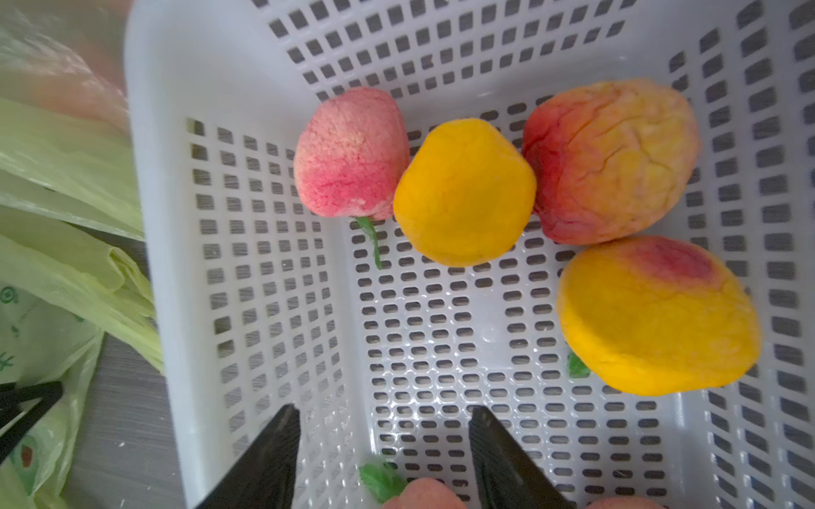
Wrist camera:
If the yellow fruit at (465, 191) should be pushed toward the peach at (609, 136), do the fingers go on its right or left side in the camera image?
(A) right
(B) left
B
Scanning the gripper left-to-right across the camera view, does it line up with the peach after or before crossing where it is now?
(A) before
(B) after
B
